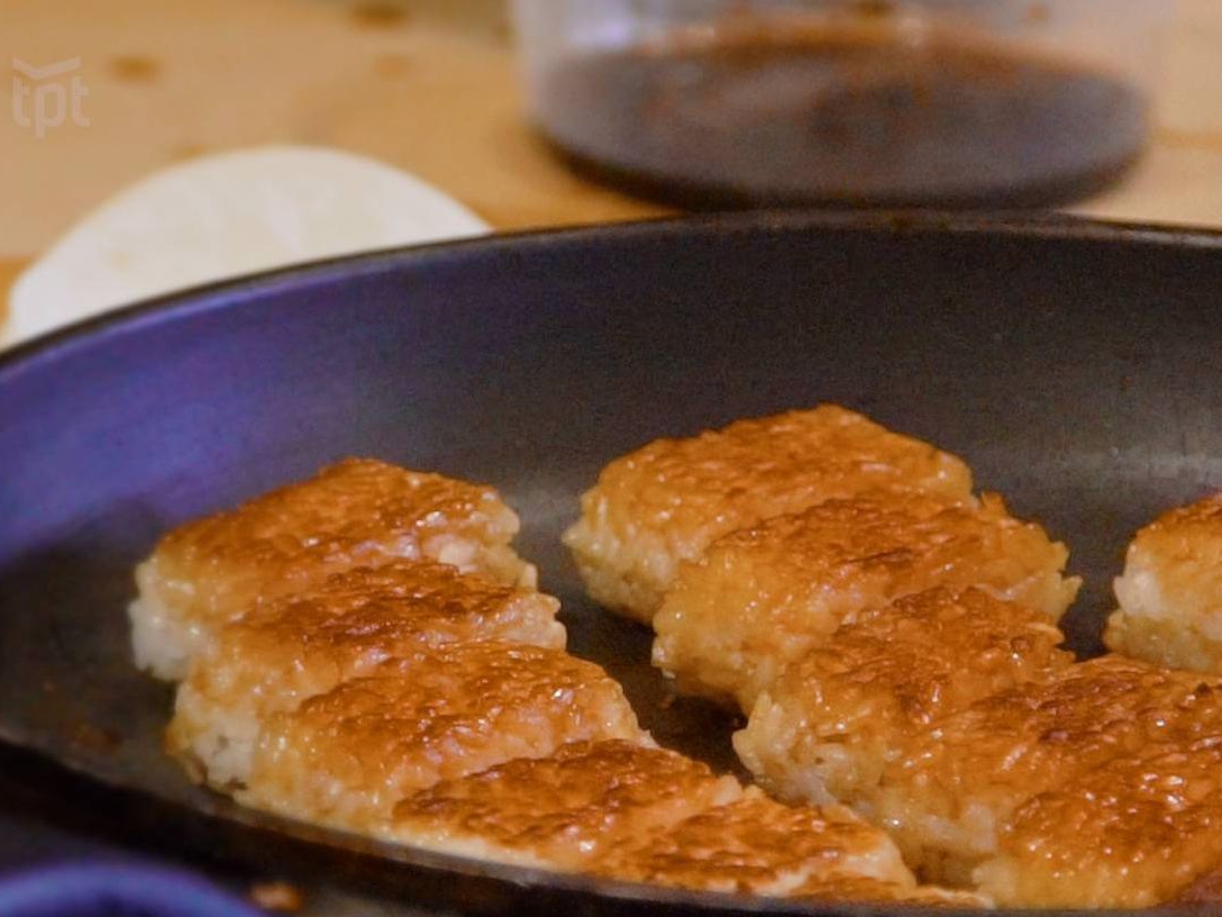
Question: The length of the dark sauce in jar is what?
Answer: 103 mm

